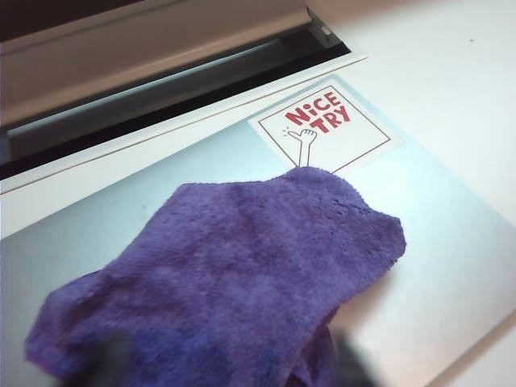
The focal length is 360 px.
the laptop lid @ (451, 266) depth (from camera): 24.0 cm
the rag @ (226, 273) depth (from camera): 19.4 cm
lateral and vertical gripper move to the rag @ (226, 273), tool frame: left by 1.2 cm, down by 5.2 cm
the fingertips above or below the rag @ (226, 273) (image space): below
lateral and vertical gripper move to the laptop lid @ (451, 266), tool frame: right by 13.0 cm, down by 7.8 cm
